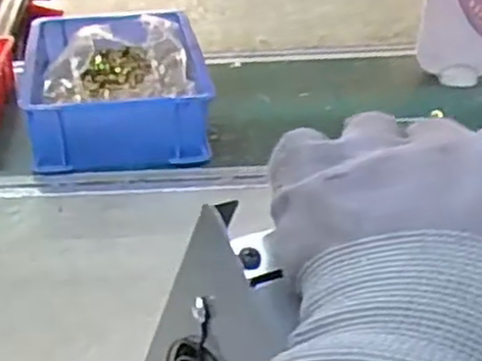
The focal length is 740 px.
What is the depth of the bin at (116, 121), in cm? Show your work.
Opposite edges: (16, 92), (215, 92)
Actual span ≈ 24.6 cm
Apparent span = 215 - 16 = 199 px
Depth = focal length * actual span / apparent span = 740 * 24.6 / 199 = 91.5 cm
